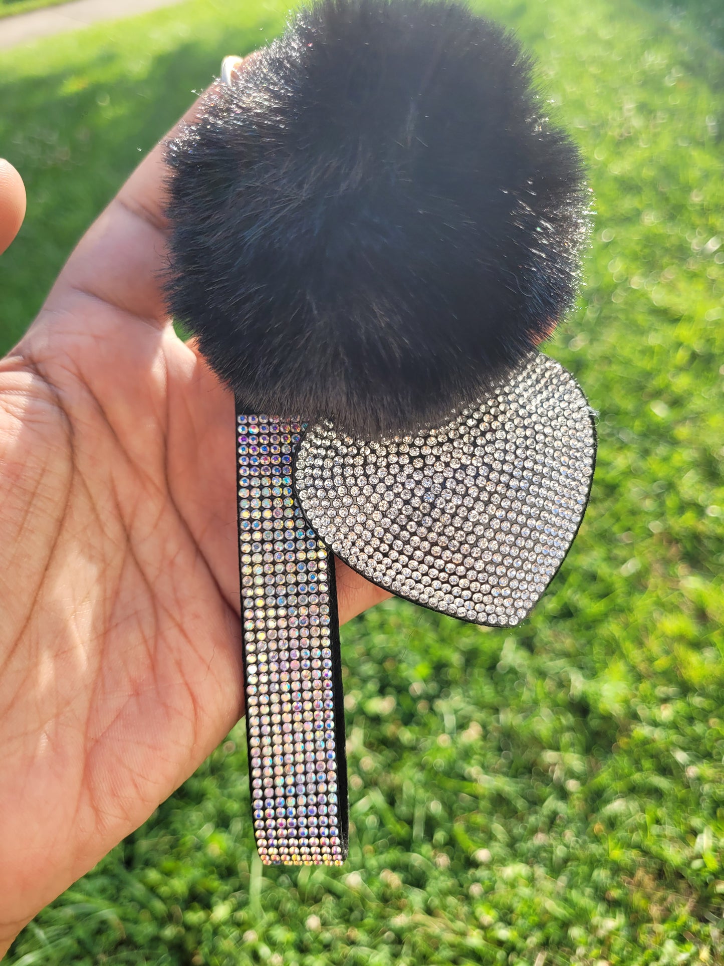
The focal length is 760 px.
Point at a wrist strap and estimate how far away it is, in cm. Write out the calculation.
Pixel: (287, 657)
Edges: (267, 417), (306, 861)
Size in pixels = √((306 - 267)² + (861 - 417)²) = 446 px
True size ≈ 9.3 cm
Distance = focal length × true size / size in pixels = 760 × 9.3 / 446 = 15.8 cm
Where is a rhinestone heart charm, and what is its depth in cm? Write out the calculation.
Pixel: (461, 498)
Edges: (319, 535), (592, 462)
Size in pixels = √((592 - 319)² + (535 - 462)²) = 283 px
True size ≈ 5.7 cm
Distance = focal length × true size / size in pixels = 760 × 5.7 / 283 = 15.3 cm
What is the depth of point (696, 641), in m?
0.214
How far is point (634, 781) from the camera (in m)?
0.193
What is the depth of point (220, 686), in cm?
16.2
